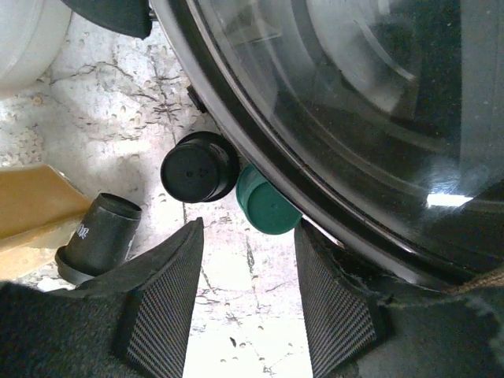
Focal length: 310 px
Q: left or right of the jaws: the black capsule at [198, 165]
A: left
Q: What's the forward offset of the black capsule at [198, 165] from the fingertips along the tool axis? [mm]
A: 10 mm
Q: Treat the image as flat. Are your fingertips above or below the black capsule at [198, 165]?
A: below
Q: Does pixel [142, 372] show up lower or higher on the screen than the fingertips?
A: lower
